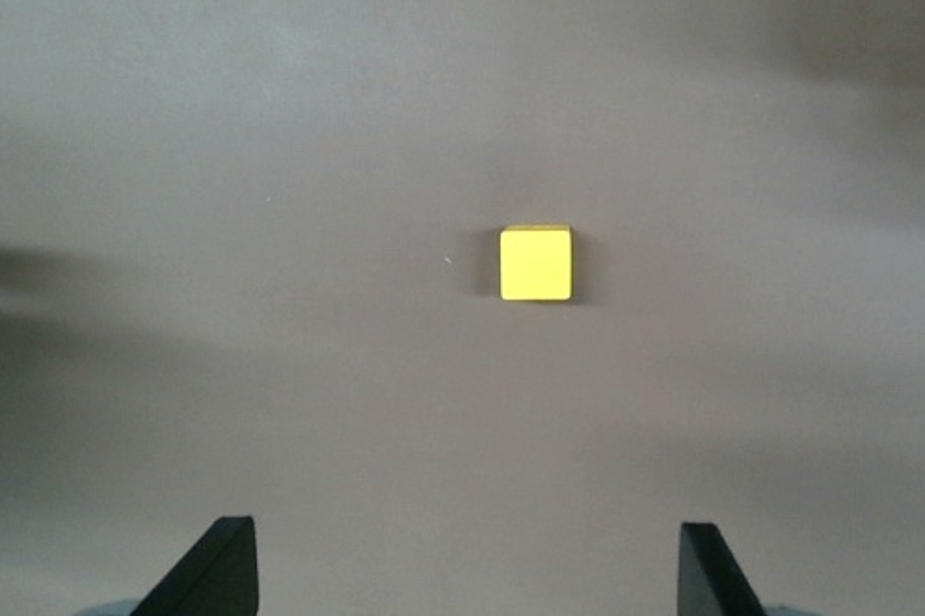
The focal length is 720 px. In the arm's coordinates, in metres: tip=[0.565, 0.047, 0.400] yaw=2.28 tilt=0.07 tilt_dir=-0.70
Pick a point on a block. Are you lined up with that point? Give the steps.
Block: at (535, 263)
Where the gripper would land: (536, 298)
Offset right in the picture ≈ -0.001 m
Offset up in the picture ≈ 0.025 m
Picture right, in the arm's axes = (cos(yaw), sin(yaw)) = (cos(2.28), sin(2.28)) = (-0.651, 0.759)
Picture up, in the arm's axes = (-sin(yaw), cos(yaw)) = (-0.759, -0.651)
Move = offset right × picture right + offset up × picture up = -0.001 × (-0.651, 0.759) + 0.025 × (-0.759, -0.651) = (-0.018, -0.017) m
New position = tip + move = (0.565, 0.047) + (-0.018, -0.017) = (0.547, 0.030) m
Distance to move = √((-0.018)² + (-0.017)²) = 0.025 m
Lined up (within 0.02 m)? 0.025 ≥ 0.02, so no
